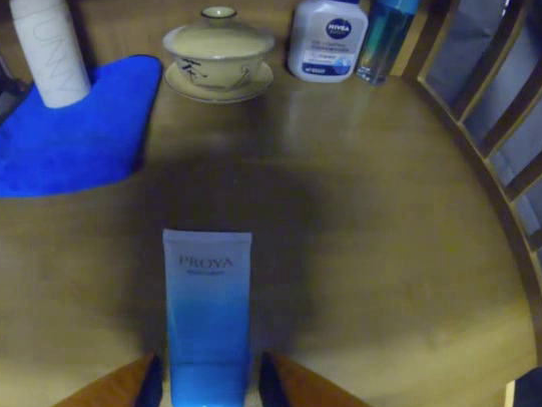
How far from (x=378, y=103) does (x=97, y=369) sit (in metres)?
0.307

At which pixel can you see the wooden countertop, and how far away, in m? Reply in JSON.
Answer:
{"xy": [370, 268], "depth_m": 0.179}

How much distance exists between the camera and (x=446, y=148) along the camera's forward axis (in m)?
0.251

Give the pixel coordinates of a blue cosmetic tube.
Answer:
(207,333)

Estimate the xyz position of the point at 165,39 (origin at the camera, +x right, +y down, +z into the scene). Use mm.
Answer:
(-70, -141, 200)

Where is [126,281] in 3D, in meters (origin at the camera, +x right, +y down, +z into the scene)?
(-0.075, 0.046, 0.153)

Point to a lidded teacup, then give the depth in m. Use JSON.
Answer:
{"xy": [218, 50], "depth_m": 0.197}

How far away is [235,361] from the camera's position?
0.381ft

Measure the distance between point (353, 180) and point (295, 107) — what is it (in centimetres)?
8.4

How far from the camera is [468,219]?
212 millimetres

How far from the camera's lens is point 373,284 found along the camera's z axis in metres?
0.174

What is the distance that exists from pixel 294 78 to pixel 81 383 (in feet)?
0.986

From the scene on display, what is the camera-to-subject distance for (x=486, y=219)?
21.5 cm

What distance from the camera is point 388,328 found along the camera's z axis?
160 millimetres

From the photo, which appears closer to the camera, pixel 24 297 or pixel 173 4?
pixel 24 297

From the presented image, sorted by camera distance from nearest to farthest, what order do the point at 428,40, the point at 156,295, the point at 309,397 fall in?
the point at 309,397 → the point at 156,295 → the point at 428,40

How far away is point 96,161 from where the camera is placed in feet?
0.602

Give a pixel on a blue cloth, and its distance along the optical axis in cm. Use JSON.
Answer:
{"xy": [69, 137], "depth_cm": 19.2}

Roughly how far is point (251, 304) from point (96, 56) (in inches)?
10.58

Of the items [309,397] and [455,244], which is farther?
[455,244]

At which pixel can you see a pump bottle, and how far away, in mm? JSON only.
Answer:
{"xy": [47, 32], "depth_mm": 160}

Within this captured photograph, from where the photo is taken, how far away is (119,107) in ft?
0.697
